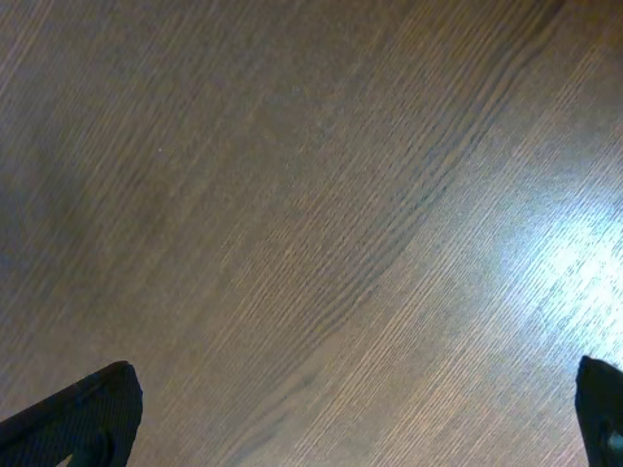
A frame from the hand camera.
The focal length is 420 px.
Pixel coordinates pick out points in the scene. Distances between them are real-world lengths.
d(pixel (x=288, y=310), pixel (x=349, y=66)) ... 6.6 inches
camera range to pixel (x=434, y=35) ... 10.5 inches
viewer distance to pixel (x=422, y=94) ... 10.7 inches
